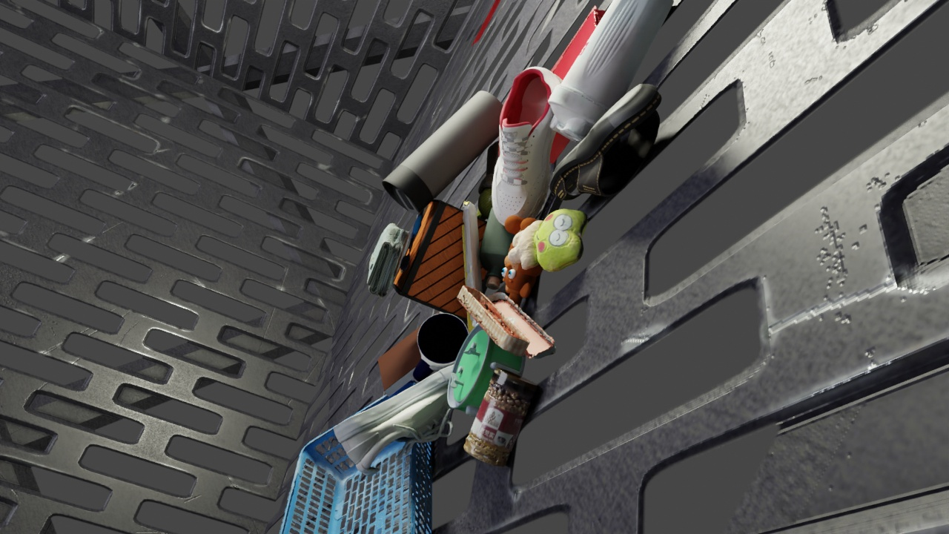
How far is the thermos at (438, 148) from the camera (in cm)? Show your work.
Edge pixels: (394, 200), (500, 102)
True size parallel to the image plane ~ 25.2 cm
Size in the image = sqrt((500 - 394)**2 + (200 - 102)**2) = 144 px
Focal length ~ 680 px
Distance = focal length * true size / size in the image = 680 * 25.2 / 144 = 119.0 cm
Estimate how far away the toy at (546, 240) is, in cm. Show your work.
Edge pixels: (508, 250), (583, 250)
True size parallel to the image plane ~ 9.8 cm
Size in the image = 583 - 508 = 75 px
Distance = focal length * true size / size in the image = 680 * 9.8 / 75 = 88.9 cm
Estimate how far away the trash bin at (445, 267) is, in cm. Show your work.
Edge pixels: (468, 202), (429, 307)
True size parallel to the image plane ~ 20.0 cm
Size in the image = sqrt((468 - 429)**2 + (307 - 202)**2) = 112 px
Distance = focal length * true size / size in the image = 680 * 20.0 / 112 = 121.4 cm
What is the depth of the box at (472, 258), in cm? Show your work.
Edge pixels: (468, 200), (473, 326)
True size parallel to the image plane ~ 19.8 cm
Size in the image = sqrt((473 - 468)**2 + (326 - 200)**2) = 126 px
Distance = focal length * true size / size in the image = 680 * 19.8 / 126 = 106.9 cm
